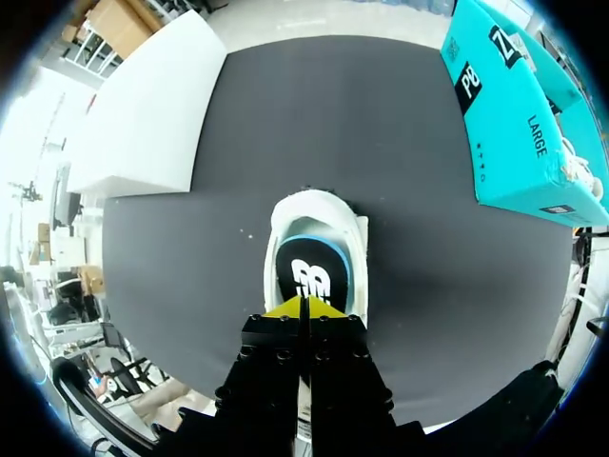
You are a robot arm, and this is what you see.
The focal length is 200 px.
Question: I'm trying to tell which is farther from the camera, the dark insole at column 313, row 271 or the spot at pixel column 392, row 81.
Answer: Farther: the spot at pixel column 392, row 81

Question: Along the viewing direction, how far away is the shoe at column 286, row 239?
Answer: Depth: 5.4 inches.

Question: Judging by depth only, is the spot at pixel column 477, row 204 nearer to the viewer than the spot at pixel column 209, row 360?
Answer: Yes

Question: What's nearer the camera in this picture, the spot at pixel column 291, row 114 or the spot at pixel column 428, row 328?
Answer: That's the spot at pixel column 428, row 328.

